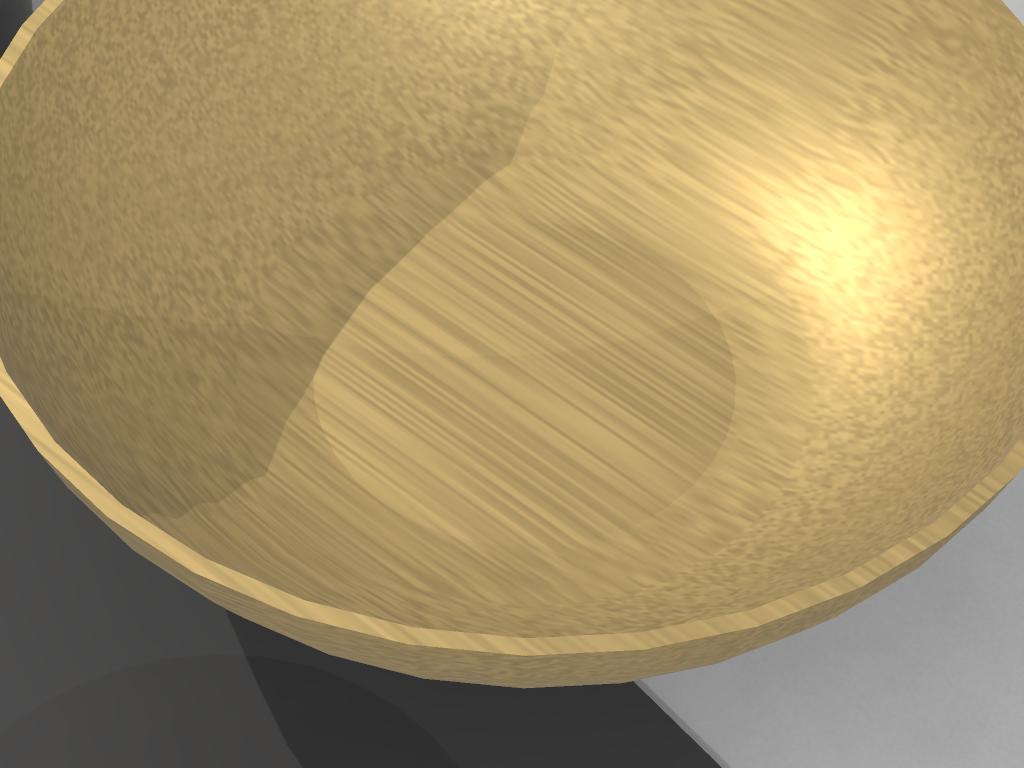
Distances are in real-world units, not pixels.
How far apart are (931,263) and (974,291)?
0.01m

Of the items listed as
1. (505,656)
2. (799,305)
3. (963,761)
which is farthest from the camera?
(799,305)

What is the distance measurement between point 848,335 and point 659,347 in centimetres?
3.6

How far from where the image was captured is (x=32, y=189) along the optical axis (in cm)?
40.8

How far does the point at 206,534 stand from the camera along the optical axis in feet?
1.27

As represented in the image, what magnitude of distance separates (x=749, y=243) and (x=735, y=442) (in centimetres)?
4.9

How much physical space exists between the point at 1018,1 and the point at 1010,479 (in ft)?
0.65

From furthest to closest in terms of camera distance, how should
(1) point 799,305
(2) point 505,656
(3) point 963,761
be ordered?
1. (1) point 799,305
2. (3) point 963,761
3. (2) point 505,656

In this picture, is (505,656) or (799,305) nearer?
(505,656)

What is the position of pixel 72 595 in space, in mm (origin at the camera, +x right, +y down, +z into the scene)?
(-78, 38, 404)

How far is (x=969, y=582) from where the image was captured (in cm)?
41.3

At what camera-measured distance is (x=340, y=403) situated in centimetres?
42.8

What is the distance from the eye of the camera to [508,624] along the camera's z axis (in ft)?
1.27

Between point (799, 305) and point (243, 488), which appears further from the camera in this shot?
point (799, 305)

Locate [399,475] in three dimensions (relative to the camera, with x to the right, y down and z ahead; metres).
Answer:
(-0.021, 0.017, 0.417)

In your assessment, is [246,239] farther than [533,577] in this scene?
Yes

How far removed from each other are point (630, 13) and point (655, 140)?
0.03 meters

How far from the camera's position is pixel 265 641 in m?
0.40

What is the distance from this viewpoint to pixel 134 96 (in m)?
0.43

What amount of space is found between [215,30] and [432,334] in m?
0.07

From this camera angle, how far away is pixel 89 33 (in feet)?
1.39

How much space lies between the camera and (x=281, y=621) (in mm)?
339

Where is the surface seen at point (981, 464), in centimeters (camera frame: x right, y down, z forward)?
(7.7, 1.3, 37.5)
